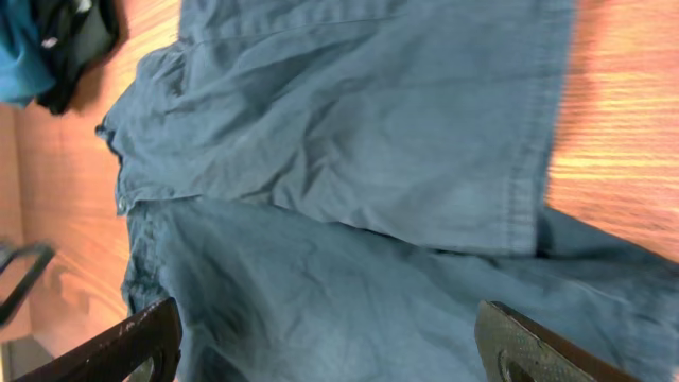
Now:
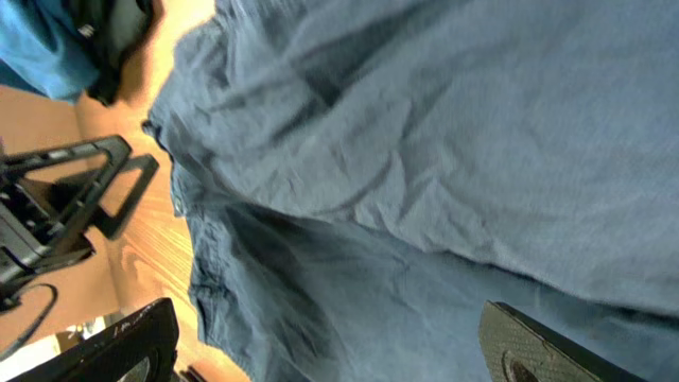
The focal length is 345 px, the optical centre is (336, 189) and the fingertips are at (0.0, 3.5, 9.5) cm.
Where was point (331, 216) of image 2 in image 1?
[255, 199]
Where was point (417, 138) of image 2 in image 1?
[315, 136]
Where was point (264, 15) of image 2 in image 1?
[216, 44]
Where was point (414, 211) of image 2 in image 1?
[312, 189]
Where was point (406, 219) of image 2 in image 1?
[307, 195]
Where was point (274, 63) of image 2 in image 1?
[220, 79]
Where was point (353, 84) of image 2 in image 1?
[276, 100]
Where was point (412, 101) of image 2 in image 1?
[312, 110]
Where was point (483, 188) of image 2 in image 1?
[357, 170]
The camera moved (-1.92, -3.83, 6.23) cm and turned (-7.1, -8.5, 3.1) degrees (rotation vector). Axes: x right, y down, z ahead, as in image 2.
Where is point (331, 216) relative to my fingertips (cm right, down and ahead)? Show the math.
Same point in image 1: (255, 199)
Lens distortion: small
Corrected for the turn = (255, 199) rotated by (7.1, 8.5, -3.1) degrees = (307, 159)
Shift in y = 159 - 216 = -57 px
Pixels from centre = 159 - 189 = -30 px
Depth = (focal length * move down - pixels from centre * move ahead) / shift = (345 * (-3.83) - (-30) * 6.23) / (-57) = (-1321.35 - (-186.9)) / (-57) = -1134.45 / (-57) = 19.9 cm
Right of the camera = (x - centre x) * depth / focal length = (331 - 336) * 19.9 / 345 = -0.3 cm
Down from the camera = (y - centre y) * depth / focal length = (216 - 189) * 19.9 / 345 = 1.6 cm
From the fingertips = (right, down, depth) - fingertips = (-0.3, 1.6, 19.9) - (0.0, 3.5, 9.5) = (-0.3, -1.9, 10.4) cm
If I closed now, would that point be between the fingertips? no
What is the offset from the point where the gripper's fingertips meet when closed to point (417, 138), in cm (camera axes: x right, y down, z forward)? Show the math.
Same point in image 1: (315, 136)
Lens distortion: small
Corrected for the turn = (315, 136) rotated by (7.1, 8.5, -3.1) degrees = (362, 91)
Shift in x = 362 - 417 = -55 px
Pixels from centre = 362 - 336 = 26 px
Depth = (focal length * move right - pixels from centre * move ahead) / shift = (345 * (-1.92) - 26 * 6.23) / (-55) = (-662.4 - 161.98) / (-55) = -824.38 / (-55) = 15.0 cm
Right of the camera = (x - centre x) * depth / focal length = (417 - 336) * 15.0 / 345 = 3.5 cm
Down from the camera = (y - centre y) * depth / focal length = (138 - 189) * 15.0 / 345 = -2.2 cm
From the fingertips = (right, down, depth) - fingertips = (3.5, -2.2, 15.0) - (0.0, 3.5, 9.5) = (3.5, -5.7, 5.5) cm
If I closed now, would that point be between the fingertips? no
